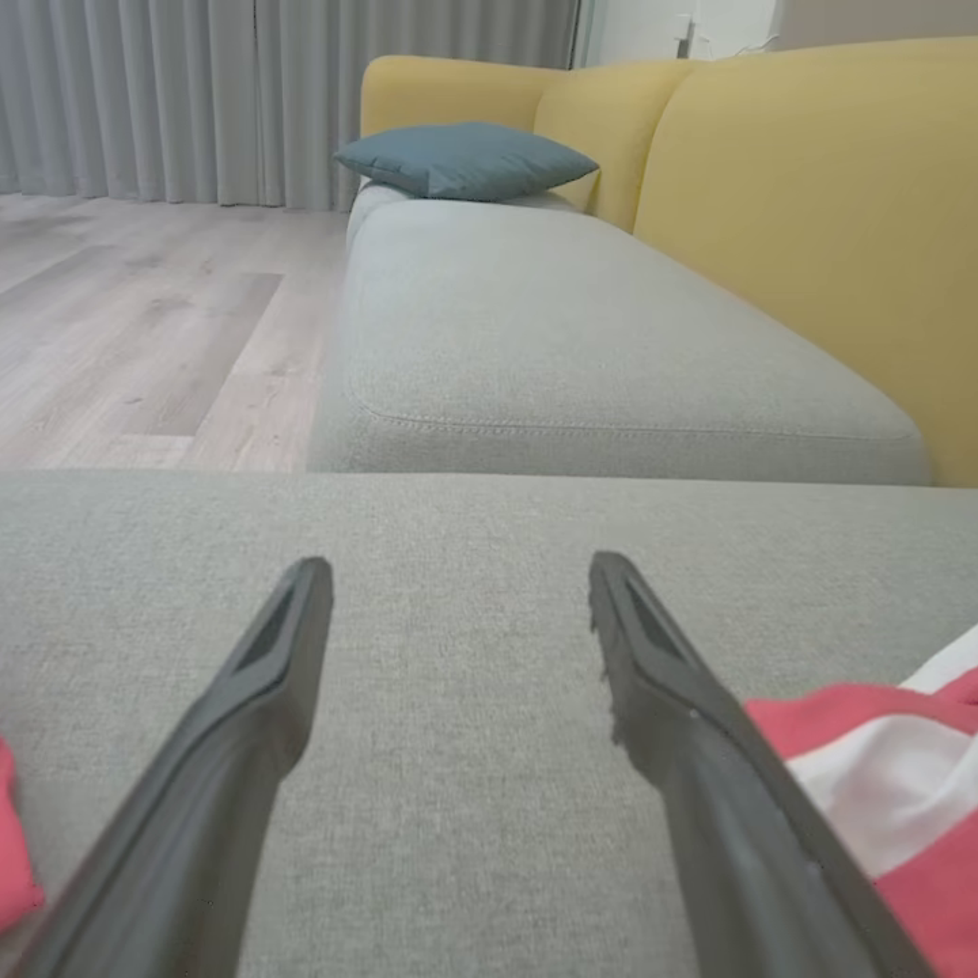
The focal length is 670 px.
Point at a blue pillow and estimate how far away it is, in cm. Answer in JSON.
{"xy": [472, 160], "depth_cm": 146.9}
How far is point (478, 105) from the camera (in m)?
2.416
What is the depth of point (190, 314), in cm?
175.2
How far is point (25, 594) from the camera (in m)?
0.262
